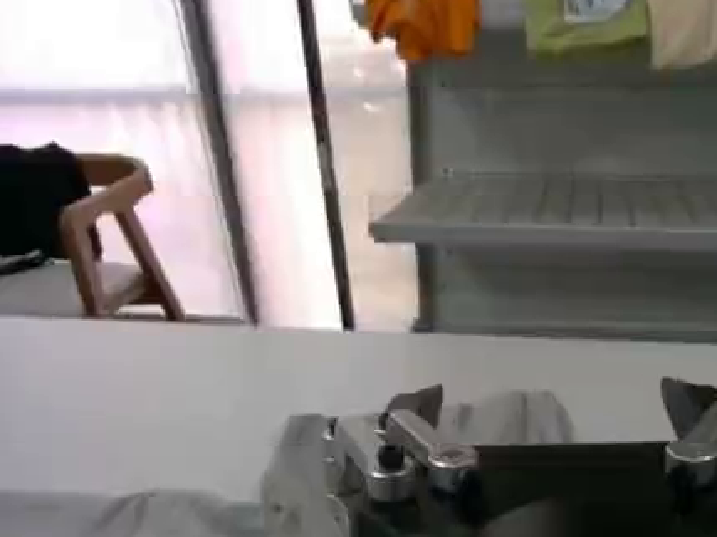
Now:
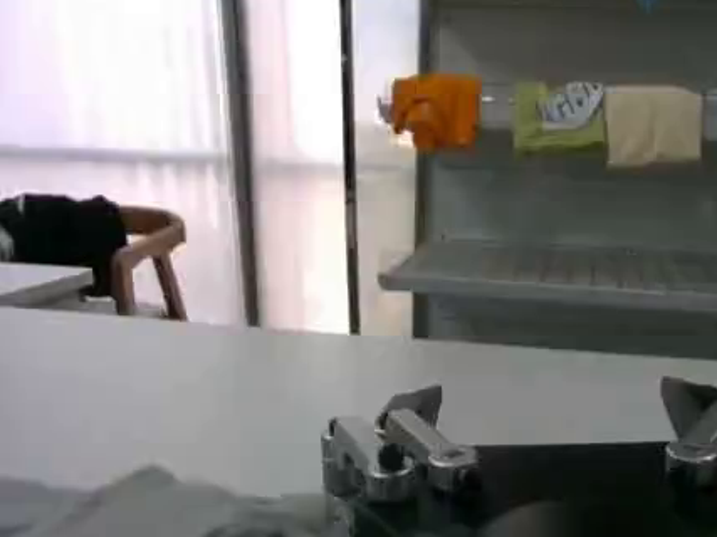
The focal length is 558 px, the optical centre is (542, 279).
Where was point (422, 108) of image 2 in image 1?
[403, 3]
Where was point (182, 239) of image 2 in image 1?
[147, 188]
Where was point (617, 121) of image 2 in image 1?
[663, 6]
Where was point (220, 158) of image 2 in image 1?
[184, 88]
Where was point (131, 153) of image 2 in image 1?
[86, 91]
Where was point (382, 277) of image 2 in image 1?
[374, 227]
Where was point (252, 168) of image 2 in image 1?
[222, 98]
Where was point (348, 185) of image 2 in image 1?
[316, 112]
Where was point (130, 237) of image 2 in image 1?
[86, 189]
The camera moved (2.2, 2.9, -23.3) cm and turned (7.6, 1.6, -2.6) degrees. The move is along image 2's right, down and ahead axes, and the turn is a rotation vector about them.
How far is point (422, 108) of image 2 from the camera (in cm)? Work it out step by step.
In image 1: (403, 3)
Lens distortion: small
Without the rotation = (403, 3) rotated by (-7.6, -1.6, 2.6) degrees = (405, 82)
Parallax in y = 82 − 108 = -26 px
Pixels from centre = 82 − 279 = -197 px
Depth = (focal length × move down − pixels from centre × move ahead) ÷ parallax = (558 × 2.9 − (-197) × (-23.3)) ÷ (-26) = (1618.2 − 4590.1) ÷ (-26) = -2971.9 ÷ (-26) = 114.3 cm
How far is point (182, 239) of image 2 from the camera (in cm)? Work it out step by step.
In image 1: (147, 188)
Lens distortion: small
Without the rotation = (147, 188) rotated by (-7.6, -1.6, 2.6) degrees = (132, 244)
Parallax in x = 132 − 182 = -50 px
Pixels from centre = 132 − 542 = -410 px
Depth = (focal length × move right − pixels from centre × move ahead) ÷ parallax = (558 × 2.2 − (-410) × (-23.3)) ÷ (-50) = (1227.6 − 9553) ÷ (-50) = -8325.4 ÷ (-50) = 166.5 cm
